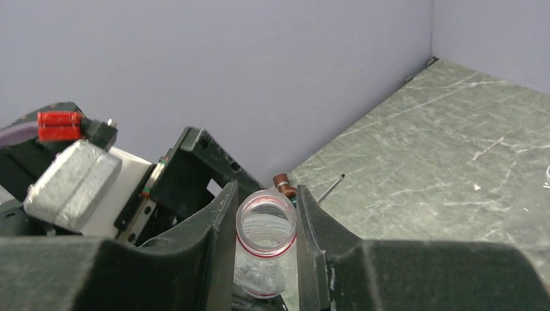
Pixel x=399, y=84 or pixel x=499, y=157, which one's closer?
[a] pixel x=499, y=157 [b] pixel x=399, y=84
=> [a] pixel x=499, y=157
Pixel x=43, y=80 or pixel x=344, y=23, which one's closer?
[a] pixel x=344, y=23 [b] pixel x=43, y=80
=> [b] pixel x=43, y=80
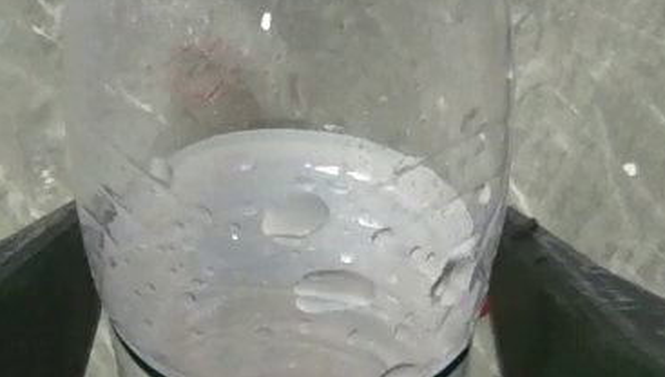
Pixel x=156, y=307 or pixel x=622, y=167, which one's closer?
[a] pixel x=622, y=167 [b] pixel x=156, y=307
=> [b] pixel x=156, y=307
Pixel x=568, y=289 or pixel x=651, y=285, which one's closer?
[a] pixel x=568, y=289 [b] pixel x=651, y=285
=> [a] pixel x=568, y=289
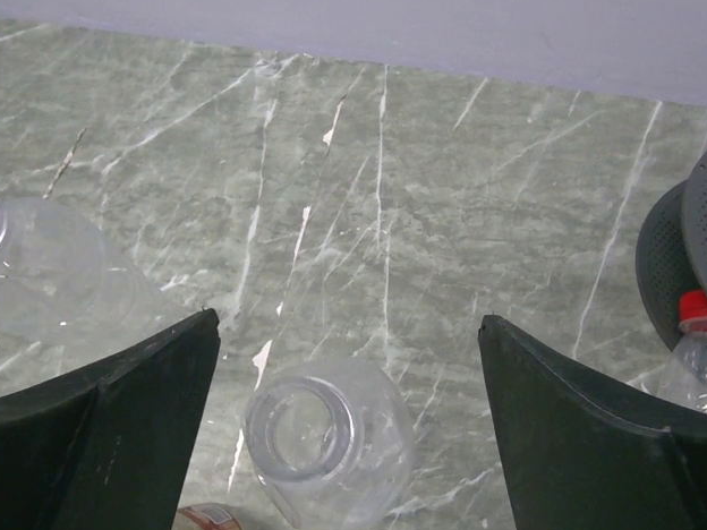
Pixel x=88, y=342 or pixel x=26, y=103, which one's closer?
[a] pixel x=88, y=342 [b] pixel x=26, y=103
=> [a] pixel x=88, y=342
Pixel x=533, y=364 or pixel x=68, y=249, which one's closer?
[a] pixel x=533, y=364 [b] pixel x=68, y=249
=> [a] pixel x=533, y=364
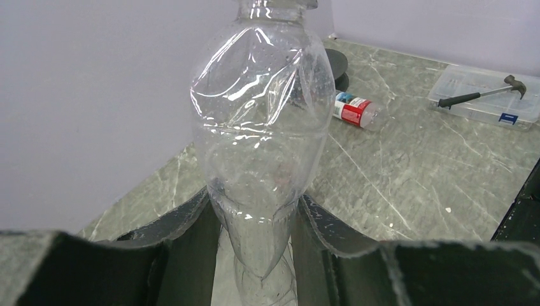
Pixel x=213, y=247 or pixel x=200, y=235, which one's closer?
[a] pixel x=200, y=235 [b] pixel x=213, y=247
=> [a] pixel x=200, y=235
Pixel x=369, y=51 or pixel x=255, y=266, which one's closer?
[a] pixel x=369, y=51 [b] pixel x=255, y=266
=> [b] pixel x=255, y=266
